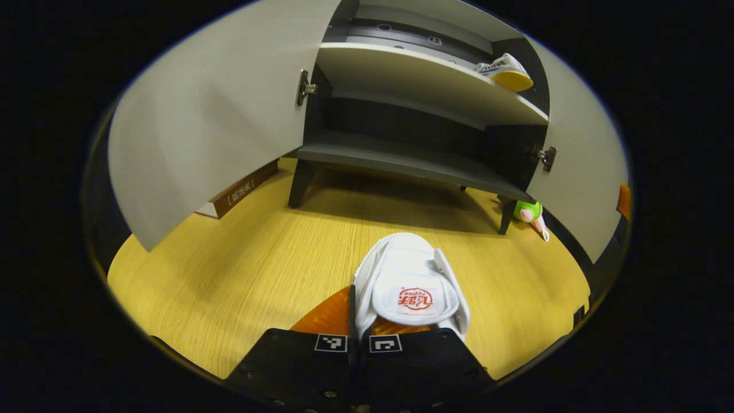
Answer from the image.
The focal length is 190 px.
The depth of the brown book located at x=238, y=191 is 11in.
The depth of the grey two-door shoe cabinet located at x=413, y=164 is 10in.
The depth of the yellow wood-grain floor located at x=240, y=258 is 8in.
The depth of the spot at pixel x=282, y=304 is 6in.
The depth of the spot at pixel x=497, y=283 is 8in.
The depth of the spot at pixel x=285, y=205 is 13in.
